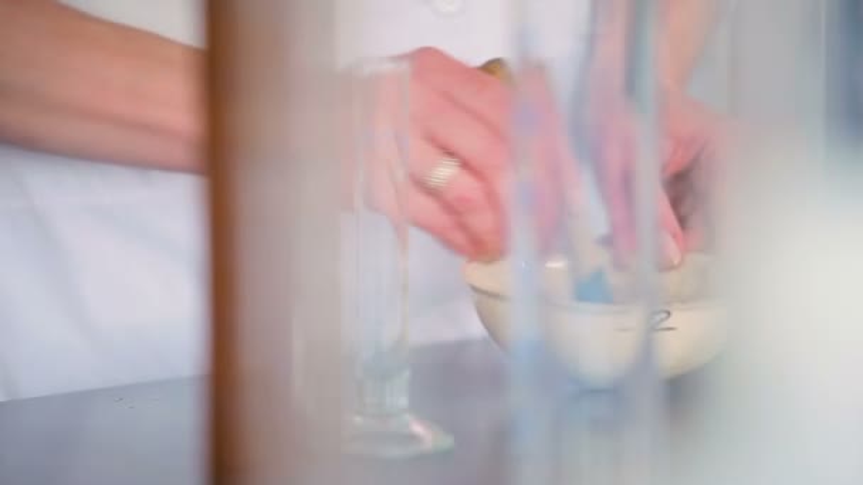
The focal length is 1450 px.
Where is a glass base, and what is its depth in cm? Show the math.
Pixel: (395, 437)
Edge pixels: (347, 434), (452, 438)
Size in pixels = √((452 - 347)² + (438 - 434)²) = 105 px
Real size ≈ 6.2 cm
Distance = focal length × real size / size in pixels = 1450 × 6.2 / 105 = 85.6 cm
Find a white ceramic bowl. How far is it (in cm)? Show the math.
Pixel: (598, 326)
Edge pixels: (473, 295), (720, 349)
Size in pixels = √((720 - 473)² + (349 - 295)²) = 253 px
Real size ≈ 13.1 cm
Distance = focal length × real size / size in pixels = 1450 × 13.1 / 253 = 75.1 cm
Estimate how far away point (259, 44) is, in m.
0.82
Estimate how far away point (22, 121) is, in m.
1.19
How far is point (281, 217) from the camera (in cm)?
85.2
